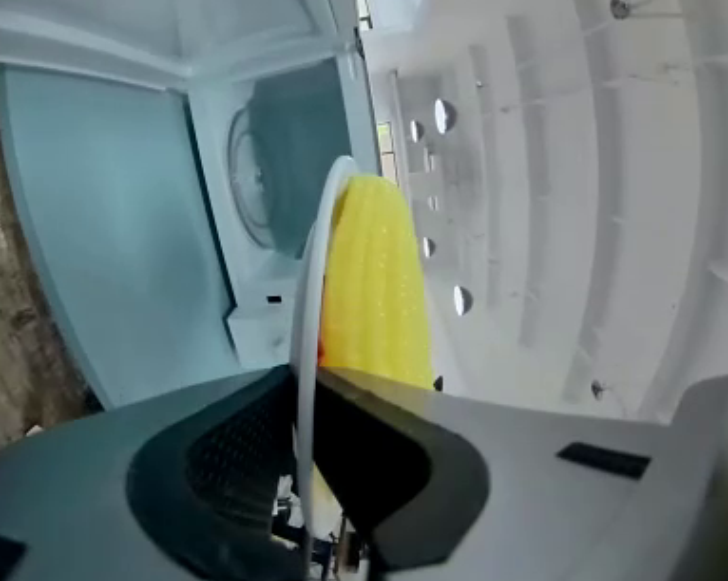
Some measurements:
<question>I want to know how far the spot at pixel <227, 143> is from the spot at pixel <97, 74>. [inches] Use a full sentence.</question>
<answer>The spot at pixel <227, 143> and the spot at pixel <97, 74> sit about 7.5 inches from each other.</answer>
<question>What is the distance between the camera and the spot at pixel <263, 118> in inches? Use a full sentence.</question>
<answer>Relative to the camera, the spot at pixel <263, 118> sits at a depth of 16.1 inches.</answer>
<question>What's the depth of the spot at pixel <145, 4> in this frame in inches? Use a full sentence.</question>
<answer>The distance from the camera to the spot at pixel <145, 4> is 3.8 inches.</answer>
